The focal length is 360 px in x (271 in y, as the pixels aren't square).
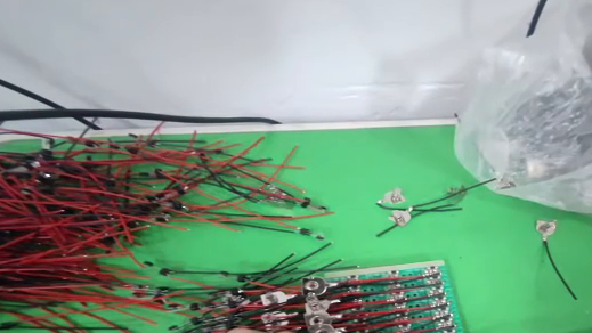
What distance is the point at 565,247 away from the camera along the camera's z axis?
18.5cm

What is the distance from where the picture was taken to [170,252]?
0.793 ft

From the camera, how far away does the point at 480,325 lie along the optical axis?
163mm

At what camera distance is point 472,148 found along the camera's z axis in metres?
0.218

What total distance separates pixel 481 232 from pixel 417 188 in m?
0.058

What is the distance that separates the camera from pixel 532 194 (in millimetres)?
191

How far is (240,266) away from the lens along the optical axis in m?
0.225

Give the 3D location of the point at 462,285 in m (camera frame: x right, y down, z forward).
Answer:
(0.093, 0.088, 0.184)

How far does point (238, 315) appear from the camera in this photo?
188 millimetres

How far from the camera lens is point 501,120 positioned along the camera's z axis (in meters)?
0.201

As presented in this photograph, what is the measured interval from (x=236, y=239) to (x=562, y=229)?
20.7 centimetres

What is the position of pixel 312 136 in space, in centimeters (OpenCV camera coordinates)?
(1.4, -2.7, 28.7)

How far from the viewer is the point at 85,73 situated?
32.1 centimetres

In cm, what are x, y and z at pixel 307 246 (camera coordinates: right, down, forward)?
(0.5, 6.2, 22.0)
